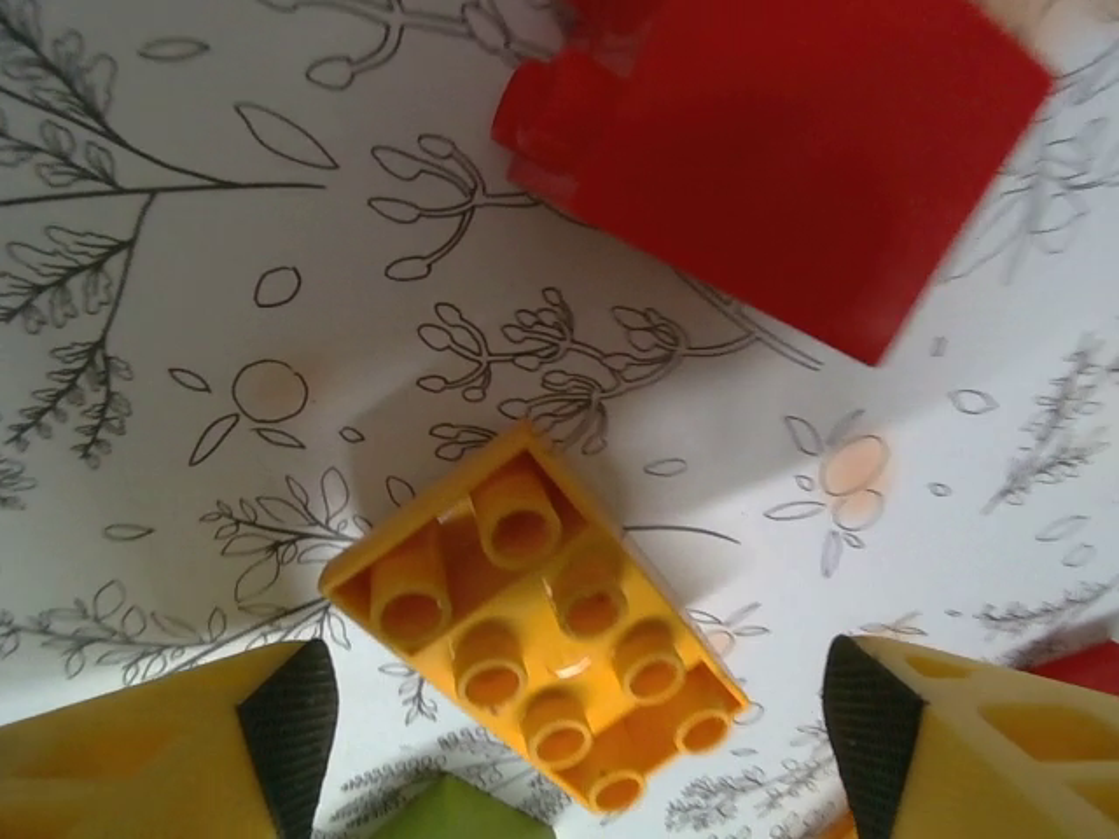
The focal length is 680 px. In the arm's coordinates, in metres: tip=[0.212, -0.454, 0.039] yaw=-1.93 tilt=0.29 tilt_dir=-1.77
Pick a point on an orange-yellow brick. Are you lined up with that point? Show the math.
Orange-yellow brick: at (534, 638)
Going straight down, the gripper lands at: (577, 666)
Error right in the image ≈ -0.006 m
Error up in the image ≈ 0.006 m
Image right, in the arm's axes = (cos(yaw), sin(yaw)) = (cos(-1.93), sin(-1.93)) = (-0.352, -0.936)
Image up, in the arm's axes = (-sin(yaw), cos(yaw)) = (0.936, -0.352)
Move = error right × image right + error up × image up = -0.006 × (-0.352, -0.936) + 0.006 × (0.936, -0.352) = (0.008, 0.004) m
Goal = tip + move = (0.212, -0.454) + (0.008, 0.004) = (0.220, -0.450) m
Length of the move = √(0.008² + 0.004²) = 0.009 m
Lined up (within 0.02 m)? 0.009 < 0.02, so yes
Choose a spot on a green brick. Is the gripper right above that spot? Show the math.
Green brick: at (458, 808)
Going straight down, the gripper lands at: (577, 666)
Error right in the image ≈ -0.017 m
Error up in the image ≈ -0.042 m
Image right, in the arm's axes = (cos(yaw), sin(yaw)) = (cos(-1.93), sin(-1.93)) = (-0.352, -0.936)
Image up, in the arm's axes = (-sin(yaw), cos(yaw)) = (0.936, -0.352)
Move = error right × image right + error up × image up = -0.017 × (-0.352, -0.936) + (-0.042) × (0.936, -0.352) = (-0.033, 0.031) m
Goal = tip + move = (0.212, -0.454) + (-0.033, 0.031) = (0.179, -0.423) m
Length of the move = √((-0.033)² + 0.031²) = 0.045 m
Lined up (within 0.02 m)? 0.045 ≥ 0.02, so no
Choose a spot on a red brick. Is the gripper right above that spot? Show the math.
Red brick: at (787, 158)
Going straight down, the gripper lands at: (577, 666)
Error right in the image ≈ 0.016 m
Error up in the image ≈ 0.066 m
Image right, in the arm's axes = (cos(yaw), sin(yaw)) = (cos(-1.93), sin(-1.93)) = (-0.352, -0.936)
Image up, in the arm's axes = (-sin(yaw), cos(yaw)) = (0.936, -0.352)
Move = error right × image right + error up × image up = 0.016 × (-0.352, -0.936) + 0.066 × (0.936, -0.352) = (0.056, -0.038) m
Goal = tip + move = (0.212, -0.454) + (0.056, -0.038) = (0.268, -0.492) m
Length of the move = √(0.056² + (-0.038)²) = 0.068 m
Lined up (within 0.02 m)? 0.068 ≥ 0.02, so no
